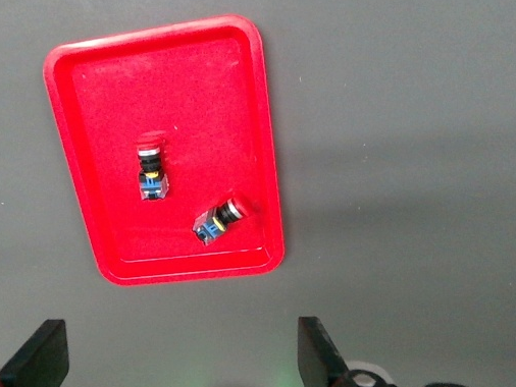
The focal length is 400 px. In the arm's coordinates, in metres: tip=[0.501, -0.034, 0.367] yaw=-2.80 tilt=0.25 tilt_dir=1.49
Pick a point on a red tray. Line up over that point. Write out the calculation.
Red tray: pixel (187, 80)
Spot straight below the gripper: (230, 154)
Gap right in the image ≈ -0.053 m
Gap up in the image ≈ 0.093 m
Image right, in the arm's axes = (cos(yaw), sin(yaw)) = (cos(-2.80), sin(-2.80)) = (-0.942, -0.335)
Image up, in the arm's axes = (-sin(yaw), cos(yaw)) = (0.335, -0.942)
Move = gap right × image right + gap up × image up = -0.053 × (-0.942, -0.335) + 0.093 × (0.335, -0.942) = (0.081, -0.070) m
Target = tip + move = (0.501, -0.034) + (0.081, -0.070) = (0.582, -0.104) m
Length of the move = √(0.081² + (-0.070)²) = 0.107 m
Lined up already (within 0.02 m)? 0.107 ≥ 0.02, so no
